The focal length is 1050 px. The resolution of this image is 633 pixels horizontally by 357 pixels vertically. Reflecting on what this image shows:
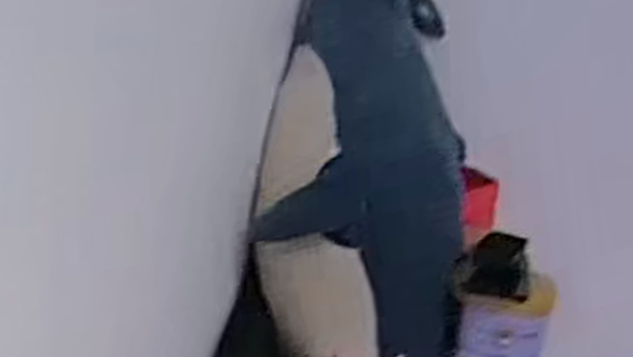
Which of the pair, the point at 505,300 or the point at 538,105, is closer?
the point at 505,300

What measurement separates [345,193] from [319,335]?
17.4cm

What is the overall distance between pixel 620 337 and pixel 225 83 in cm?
57.6

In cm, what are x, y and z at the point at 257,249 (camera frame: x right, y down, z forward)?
(-7.2, 8.7, 129.3)

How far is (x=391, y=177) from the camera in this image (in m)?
1.193

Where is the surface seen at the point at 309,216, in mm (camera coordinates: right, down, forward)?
(-9, 45, 1250)

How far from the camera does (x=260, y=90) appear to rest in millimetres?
1346

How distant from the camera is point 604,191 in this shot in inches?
46.93

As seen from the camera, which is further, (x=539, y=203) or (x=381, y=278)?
(x=539, y=203)

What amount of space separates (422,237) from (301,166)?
176 millimetres

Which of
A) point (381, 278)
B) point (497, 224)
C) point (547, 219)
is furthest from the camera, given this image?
point (497, 224)

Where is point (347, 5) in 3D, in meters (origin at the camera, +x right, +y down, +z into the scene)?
(0.037, -0.208, 1.253)

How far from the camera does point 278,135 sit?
129.0 centimetres

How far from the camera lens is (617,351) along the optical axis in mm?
1154

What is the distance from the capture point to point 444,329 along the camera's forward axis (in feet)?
3.955

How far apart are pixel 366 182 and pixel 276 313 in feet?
0.662

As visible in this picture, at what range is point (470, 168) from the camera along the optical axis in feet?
4.948

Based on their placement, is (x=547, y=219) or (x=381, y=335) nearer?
(x=381, y=335)

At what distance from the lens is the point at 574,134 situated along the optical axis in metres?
1.267

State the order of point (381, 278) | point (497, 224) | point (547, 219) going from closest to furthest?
point (381, 278)
point (547, 219)
point (497, 224)

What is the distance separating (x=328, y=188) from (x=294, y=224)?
62 millimetres

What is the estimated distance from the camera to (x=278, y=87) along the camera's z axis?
1.334 meters

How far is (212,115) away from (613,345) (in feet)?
1.840
